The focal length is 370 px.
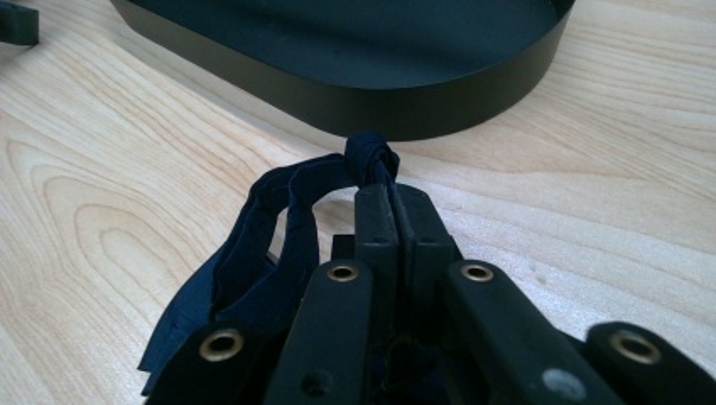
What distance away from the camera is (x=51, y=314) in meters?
0.14

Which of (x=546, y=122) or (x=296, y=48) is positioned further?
(x=296, y=48)

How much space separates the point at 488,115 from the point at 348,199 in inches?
2.69

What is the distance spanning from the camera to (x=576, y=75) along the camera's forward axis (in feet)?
0.52

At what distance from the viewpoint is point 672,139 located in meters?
0.14

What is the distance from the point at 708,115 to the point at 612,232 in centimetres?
6.7

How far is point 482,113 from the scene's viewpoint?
0.15m

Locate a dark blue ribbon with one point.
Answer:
(279, 220)

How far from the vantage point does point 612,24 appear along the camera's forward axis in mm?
172

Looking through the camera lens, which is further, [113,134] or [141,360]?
[113,134]

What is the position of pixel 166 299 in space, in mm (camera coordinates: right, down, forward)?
(-69, 35, 133)

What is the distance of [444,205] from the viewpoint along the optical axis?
0.449 feet

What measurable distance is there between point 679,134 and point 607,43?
0.184 ft

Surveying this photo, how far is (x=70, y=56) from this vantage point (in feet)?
0.74

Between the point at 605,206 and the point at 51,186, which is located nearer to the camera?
the point at 605,206

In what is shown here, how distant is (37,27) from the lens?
9.19 inches

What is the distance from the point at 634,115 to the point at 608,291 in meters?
0.08

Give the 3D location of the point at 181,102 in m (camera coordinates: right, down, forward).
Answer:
(-0.091, -0.052, 0.189)
